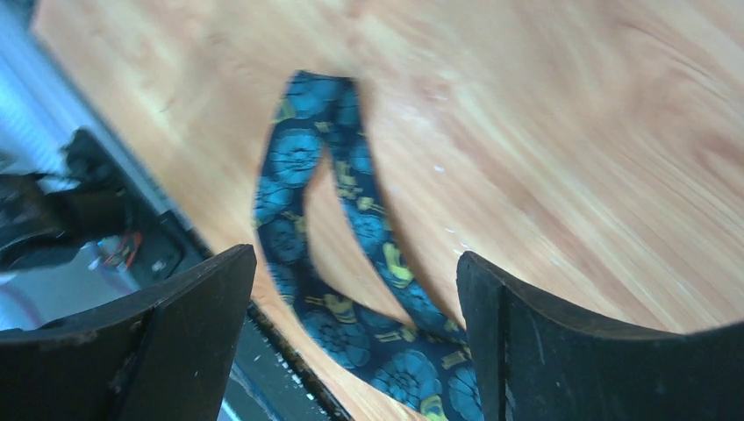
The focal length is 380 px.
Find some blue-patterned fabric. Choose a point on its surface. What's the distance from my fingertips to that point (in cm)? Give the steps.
Where the fingertips would meet: at (353, 254), depth ≈ 14.9 cm
Blue-patterned fabric: at (409, 359), depth ≈ 29.7 cm
Ahead = object depth - fingertip depth = 29.7 - 14.9 = 14.8 cm
Right of the fingertips ≈ 3.8 cm
Down from the fingertips ≈ 10.1 cm
Distance = √(ahead² + right² + down²) = √(14.8² + 3.8² + 10.1²) = 18.3 cm
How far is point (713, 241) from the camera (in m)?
0.223
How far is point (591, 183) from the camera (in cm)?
24.2
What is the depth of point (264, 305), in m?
0.387
